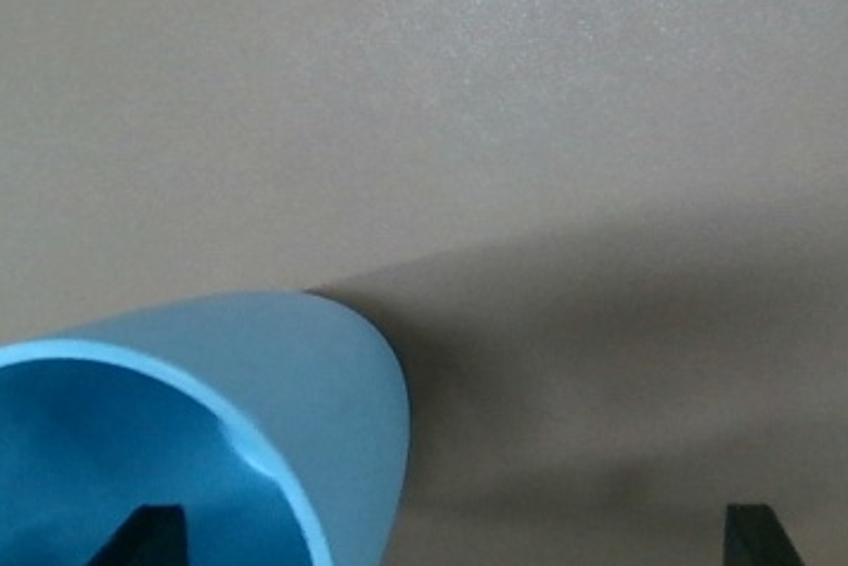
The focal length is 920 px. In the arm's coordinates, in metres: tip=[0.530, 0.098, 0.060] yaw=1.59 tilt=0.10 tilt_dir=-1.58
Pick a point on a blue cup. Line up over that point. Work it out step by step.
Blue cup: at (254, 410)
Going straight down, the gripper lands at: (498, 415)
Gap right in the picture ≈ -0.024 m
Gap up in the picture ≈ 0.031 m
Picture right, in the arm's axes = (cos(yaw), sin(yaw)) = (cos(1.59), sin(1.59)) = (-0.019, 1.000)
Picture up, in the arm's axes = (-sin(yaw), cos(yaw)) = (-1.000, -0.019)
Move = gap right × picture right + gap up × picture up = -0.024 × (-0.019, 1.000) + 0.031 × (-1.000, -0.019) = (-0.031, -0.025) m
Goal = tip + move = (0.530, 0.098) + (-0.031, -0.025) = (0.499, 0.073) m
Length of the move = √((-0.031)² + (-0.025)²) = 0.040 m
Lined up already (within 0.02 m)? 0.040 ≥ 0.02, so no
